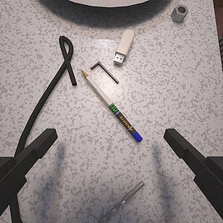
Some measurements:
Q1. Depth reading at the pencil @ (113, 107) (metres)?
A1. 0.113

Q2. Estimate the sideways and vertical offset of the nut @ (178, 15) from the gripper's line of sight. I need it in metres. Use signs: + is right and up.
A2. +0.103, +0.129

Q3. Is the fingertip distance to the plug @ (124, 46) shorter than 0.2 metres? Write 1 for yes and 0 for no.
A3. 1

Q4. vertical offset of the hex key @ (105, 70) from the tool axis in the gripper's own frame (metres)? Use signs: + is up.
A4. +0.054

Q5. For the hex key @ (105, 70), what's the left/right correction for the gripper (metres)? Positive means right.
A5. -0.007

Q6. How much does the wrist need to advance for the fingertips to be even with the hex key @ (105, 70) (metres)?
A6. 0.067

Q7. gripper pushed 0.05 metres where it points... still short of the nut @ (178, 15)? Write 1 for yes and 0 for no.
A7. 1

